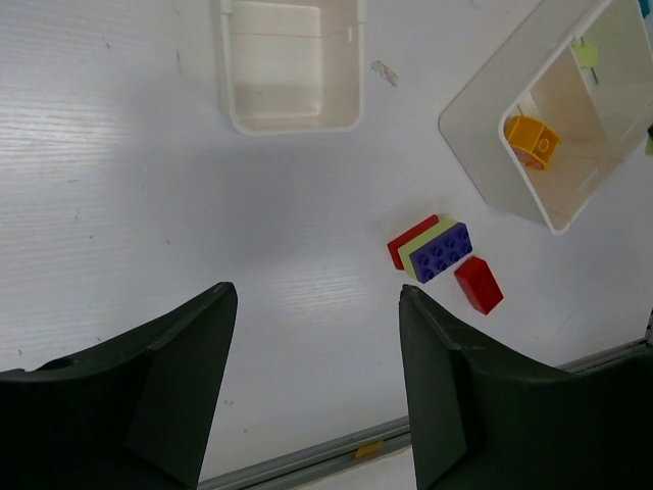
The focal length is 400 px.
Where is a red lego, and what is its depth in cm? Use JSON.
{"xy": [474, 276], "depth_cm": 44.1}
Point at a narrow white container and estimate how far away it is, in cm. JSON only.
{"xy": [291, 61], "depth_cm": 31.7}
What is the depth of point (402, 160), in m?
0.388
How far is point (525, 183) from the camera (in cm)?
33.9
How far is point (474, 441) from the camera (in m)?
0.067
